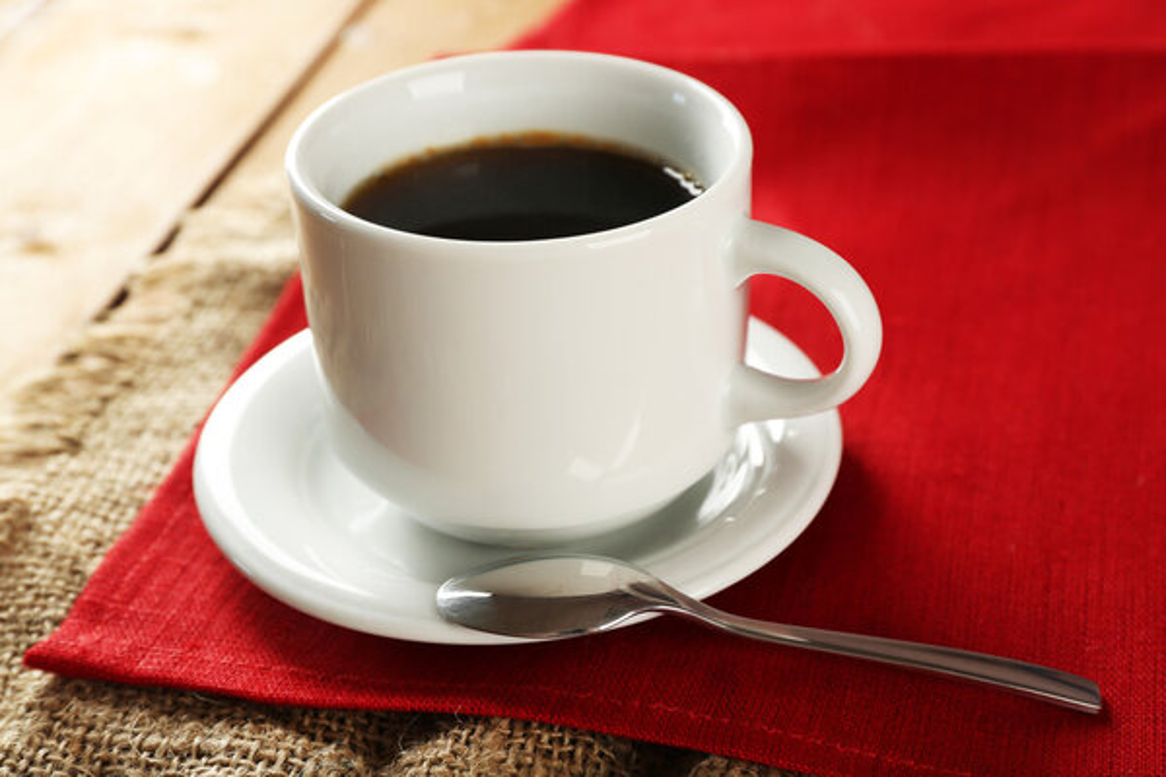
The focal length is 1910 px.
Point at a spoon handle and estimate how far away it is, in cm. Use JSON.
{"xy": [910, 655], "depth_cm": 33.7}
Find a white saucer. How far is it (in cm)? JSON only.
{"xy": [405, 560], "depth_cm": 36.8}
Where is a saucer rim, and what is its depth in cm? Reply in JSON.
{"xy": [409, 628], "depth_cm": 33.8}
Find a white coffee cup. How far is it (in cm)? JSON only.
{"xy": [550, 319], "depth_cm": 33.2}
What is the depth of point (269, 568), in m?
0.352
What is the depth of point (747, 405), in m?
0.364
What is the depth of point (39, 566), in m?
0.382
